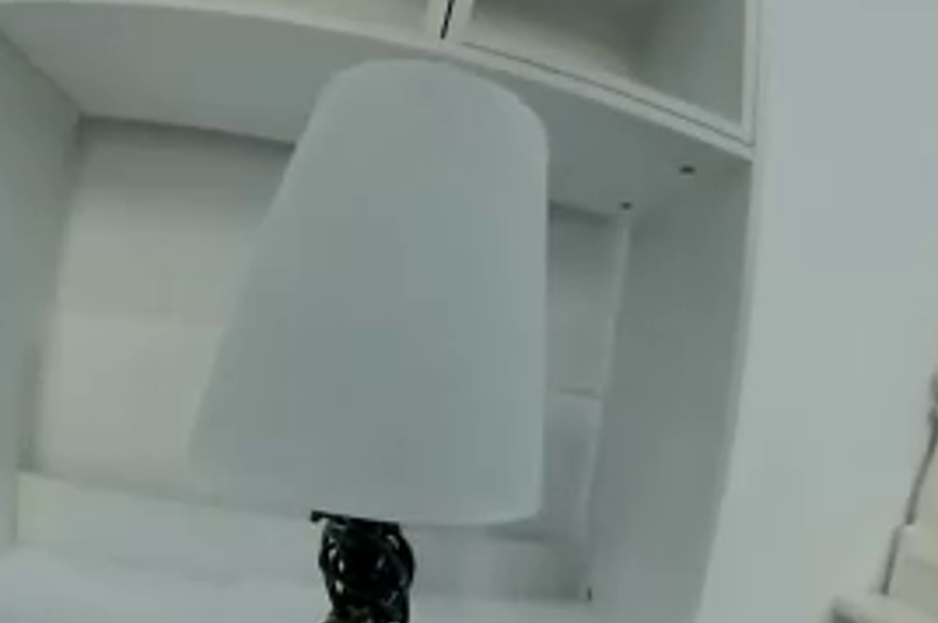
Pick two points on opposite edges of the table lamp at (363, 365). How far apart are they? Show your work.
True span ≈ 12.6 cm
Edges: (216, 362), (541, 369)
Apparent span = √((541 - 216)² + (369 - 362)²) = 325 px
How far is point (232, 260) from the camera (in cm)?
55.5
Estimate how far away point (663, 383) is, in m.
0.55
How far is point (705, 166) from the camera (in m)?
0.47
